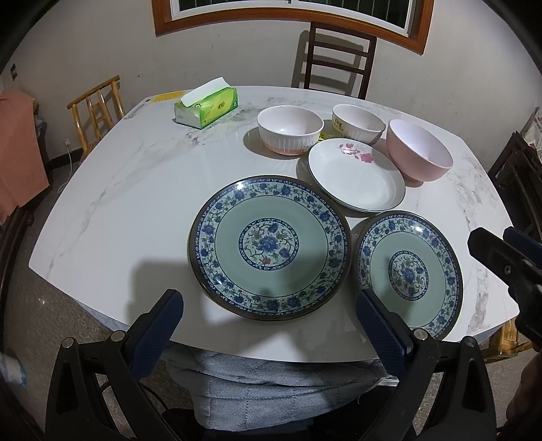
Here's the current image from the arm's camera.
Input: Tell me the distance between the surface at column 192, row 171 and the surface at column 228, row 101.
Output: 22.9 centimeters
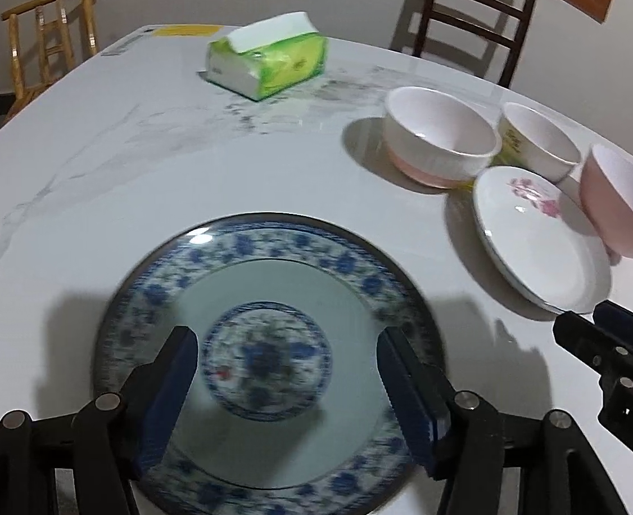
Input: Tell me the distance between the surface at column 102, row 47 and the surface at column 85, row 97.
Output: 108.3 centimeters
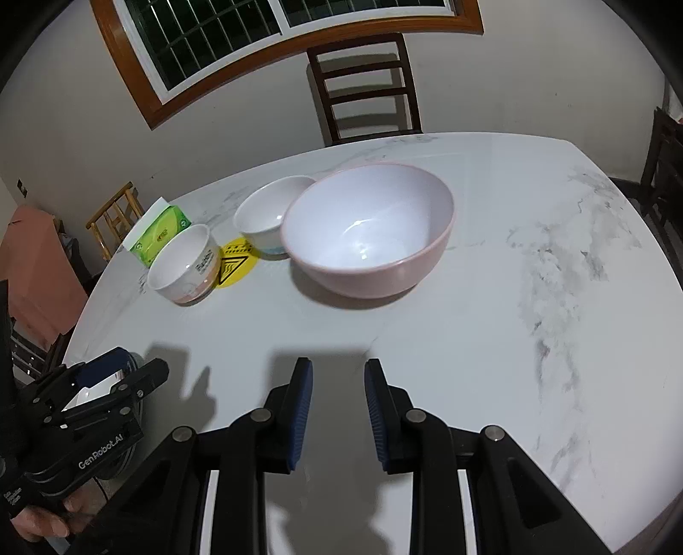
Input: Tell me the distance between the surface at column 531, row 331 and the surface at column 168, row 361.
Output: 40.4 centimeters
